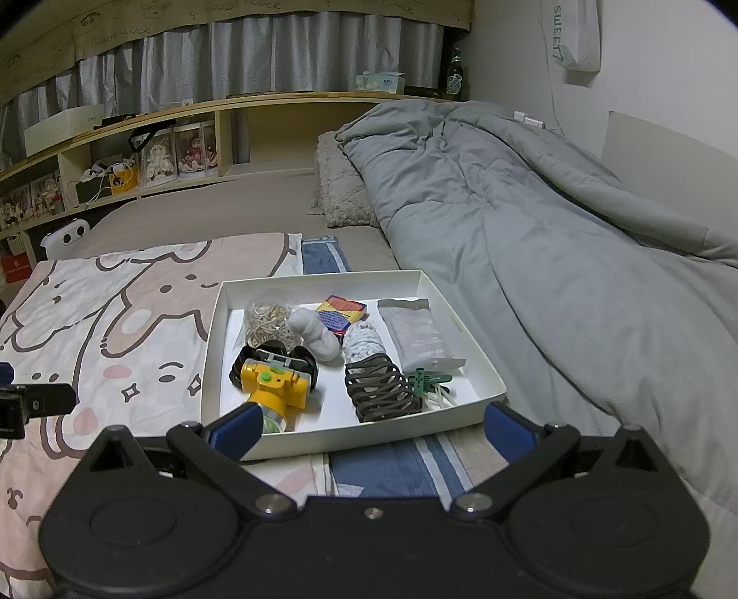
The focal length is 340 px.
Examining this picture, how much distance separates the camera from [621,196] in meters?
0.493

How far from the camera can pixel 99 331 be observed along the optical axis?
1.405ft

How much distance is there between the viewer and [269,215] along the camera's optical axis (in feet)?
2.831

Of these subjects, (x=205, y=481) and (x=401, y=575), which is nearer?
(x=401, y=575)

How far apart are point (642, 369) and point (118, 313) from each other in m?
0.714

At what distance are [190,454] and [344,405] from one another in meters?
0.313

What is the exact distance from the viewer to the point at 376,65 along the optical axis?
1.157 metres

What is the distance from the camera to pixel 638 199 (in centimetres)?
47.1

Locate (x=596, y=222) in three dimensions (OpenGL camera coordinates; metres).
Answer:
(0.411, 0.182, -0.529)

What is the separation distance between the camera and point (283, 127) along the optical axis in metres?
1.215

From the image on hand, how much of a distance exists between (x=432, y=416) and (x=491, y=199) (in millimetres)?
446

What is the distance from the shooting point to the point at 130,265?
582mm

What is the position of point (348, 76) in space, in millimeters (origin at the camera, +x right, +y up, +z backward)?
(-118, 1023, -1176)

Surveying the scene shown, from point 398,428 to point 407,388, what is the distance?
4.2 cm

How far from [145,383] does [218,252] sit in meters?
0.341

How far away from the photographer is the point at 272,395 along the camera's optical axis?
1.044 feet

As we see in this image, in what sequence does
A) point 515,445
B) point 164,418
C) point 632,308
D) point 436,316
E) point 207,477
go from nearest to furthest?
point 207,477, point 515,445, point 632,308, point 164,418, point 436,316

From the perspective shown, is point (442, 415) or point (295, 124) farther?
point (295, 124)

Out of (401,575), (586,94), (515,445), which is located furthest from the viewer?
(586,94)

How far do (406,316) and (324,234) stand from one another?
40.0 centimetres

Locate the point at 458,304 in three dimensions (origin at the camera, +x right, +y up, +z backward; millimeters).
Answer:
(117, 22, -482)

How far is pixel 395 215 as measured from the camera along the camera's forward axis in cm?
67.2
